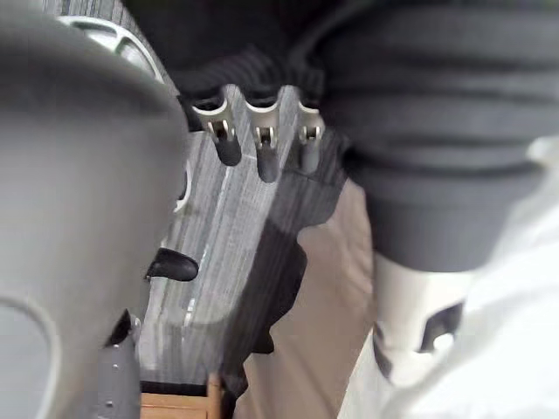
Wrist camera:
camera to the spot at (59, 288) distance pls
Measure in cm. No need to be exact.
8 cm
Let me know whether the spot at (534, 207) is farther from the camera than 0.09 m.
yes
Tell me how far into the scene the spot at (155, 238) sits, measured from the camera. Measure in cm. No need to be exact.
13 cm
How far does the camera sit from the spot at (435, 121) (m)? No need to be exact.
0.05 m
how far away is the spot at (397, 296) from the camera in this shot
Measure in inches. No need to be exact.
3 in
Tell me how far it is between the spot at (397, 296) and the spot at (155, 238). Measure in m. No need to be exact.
0.11 m
